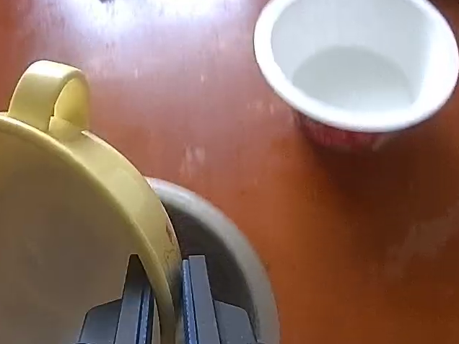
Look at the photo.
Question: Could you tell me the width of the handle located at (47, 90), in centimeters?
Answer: 2.1 cm.

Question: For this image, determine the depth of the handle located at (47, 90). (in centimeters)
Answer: 11.1 cm.

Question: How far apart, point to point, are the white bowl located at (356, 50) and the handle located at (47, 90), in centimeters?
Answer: 21.8 cm.

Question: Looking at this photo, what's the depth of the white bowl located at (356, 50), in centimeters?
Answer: 26.2 cm.

